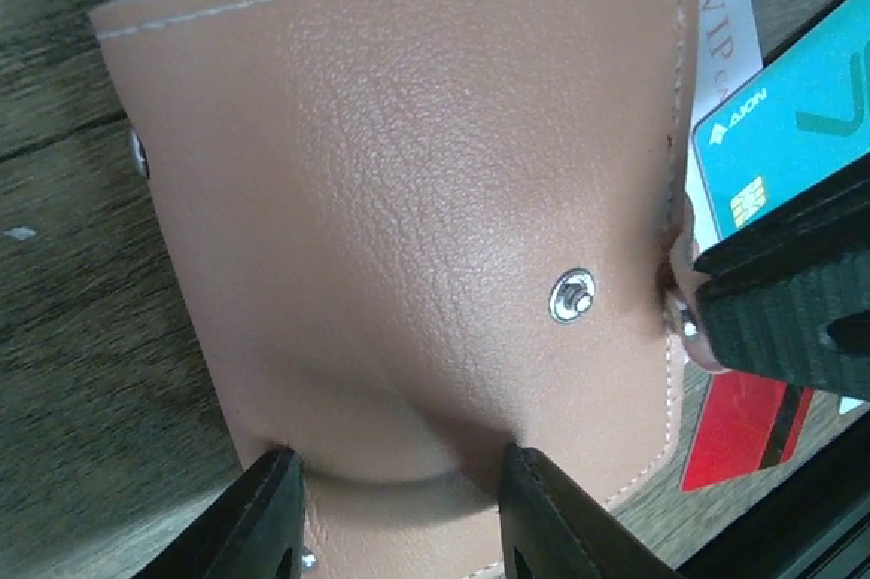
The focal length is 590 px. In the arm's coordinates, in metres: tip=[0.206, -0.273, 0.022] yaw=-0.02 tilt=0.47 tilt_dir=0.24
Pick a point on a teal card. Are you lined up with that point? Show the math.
Teal card: at (796, 125)
Where the gripper would land: (403, 484)
Offset right in the image ≈ 0.109 m
Offset up in the image ≈ 0.051 m
Image right, in the arm's axes = (cos(yaw), sin(yaw)) = (cos(-0.02), sin(-0.02)) = (1.000, -0.020)
Image up, in the arm's axes = (-sin(yaw), cos(yaw)) = (0.020, 1.000)
Move = offset right · image right + offset up · image up = 0.109 · (1.000, -0.020) + 0.051 · (0.020, 1.000) = (0.110, 0.049) m
Goal = tip + move = (0.206, -0.273) + (0.110, 0.049) = (0.316, -0.224) m
Distance to move = √(0.110² + 0.049²) = 0.120 m
Lined up (within 0.02 m)? 0.120 ≥ 0.02, so no
